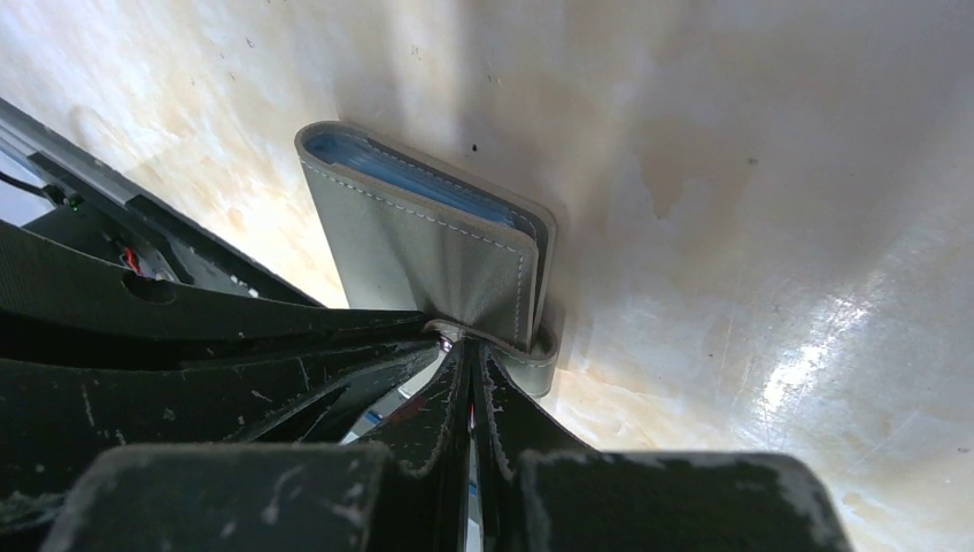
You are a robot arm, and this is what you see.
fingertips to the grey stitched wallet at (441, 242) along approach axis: 0.9 cm
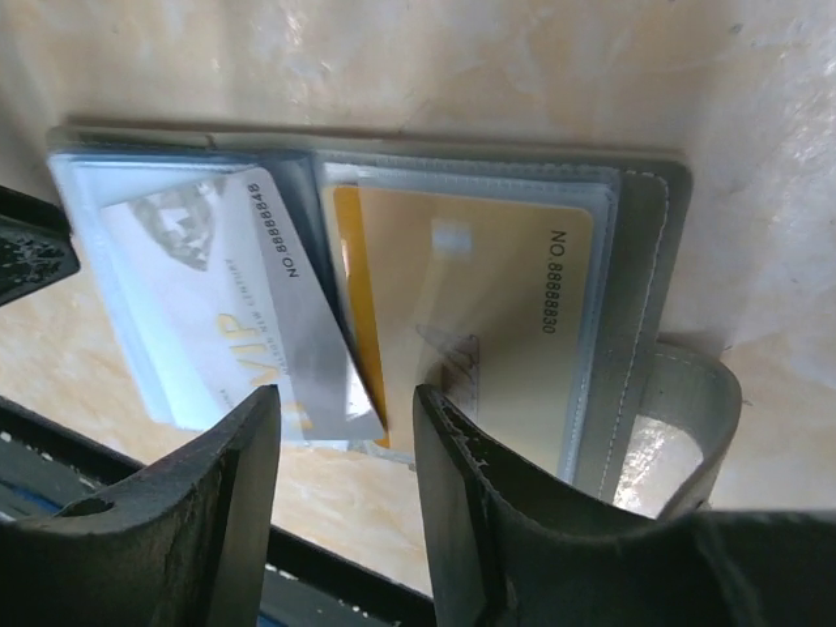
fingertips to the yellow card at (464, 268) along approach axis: 0.7 cm
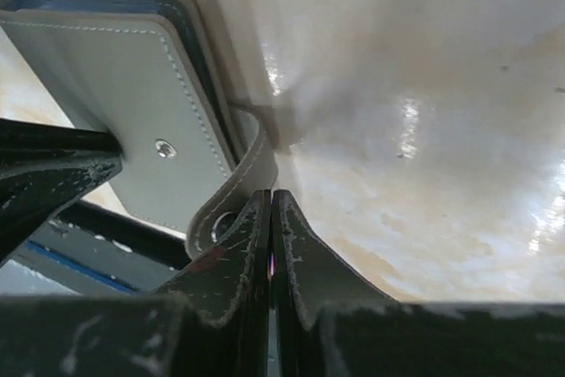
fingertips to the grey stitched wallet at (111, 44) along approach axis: 3.1 cm
